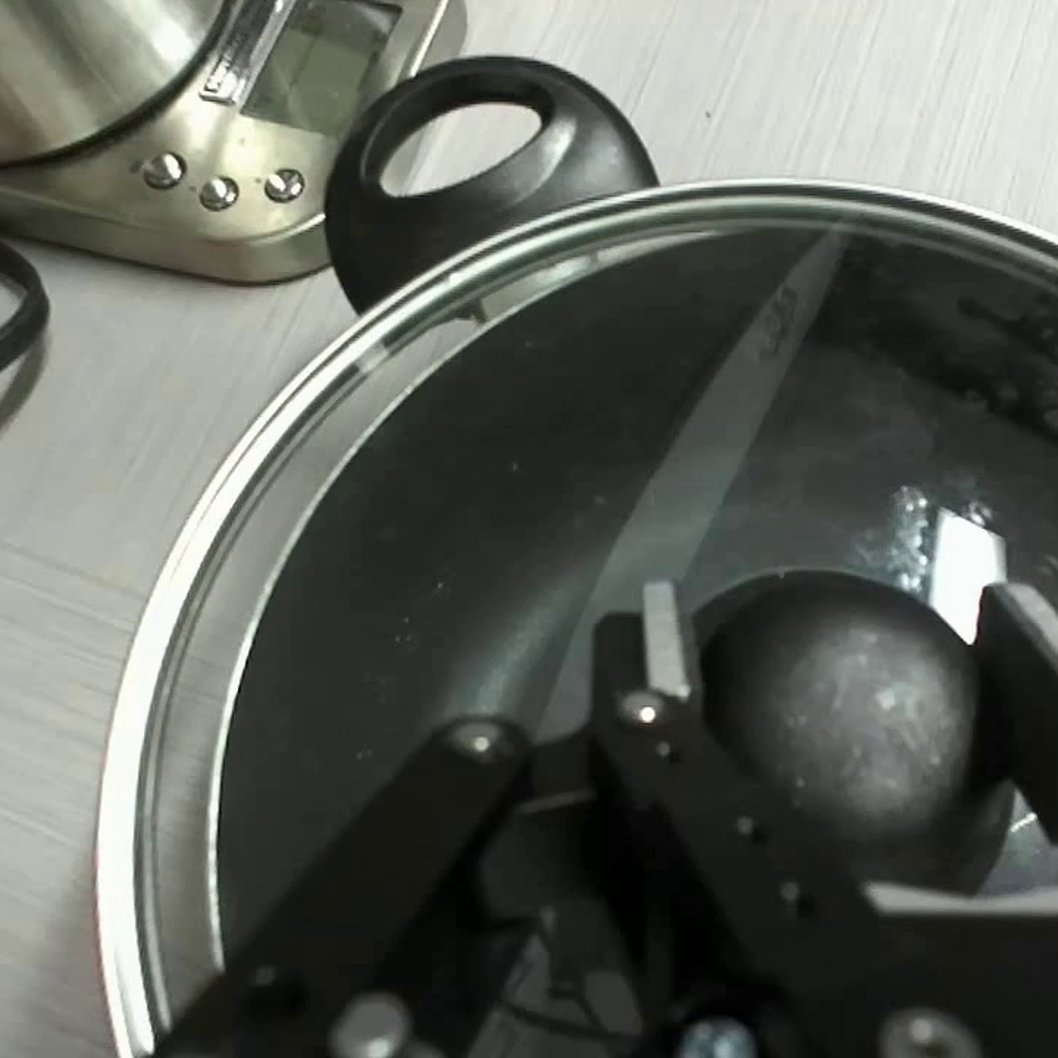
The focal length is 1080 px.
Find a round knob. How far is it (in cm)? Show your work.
Position in the image: (845, 720)
Opposite edges: (729, 593), (1004, 834)
Size in pixels = √((1004 - 729)² + (834 - 593)²) = 366 px
Actual size ≈ 5.3 cm
Depth = focal length · actual size / size in pixels = 1080 · 5.3 / 366 = 15.6 cm
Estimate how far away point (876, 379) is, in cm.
22.6
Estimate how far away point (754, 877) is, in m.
0.09
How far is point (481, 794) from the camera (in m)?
0.11
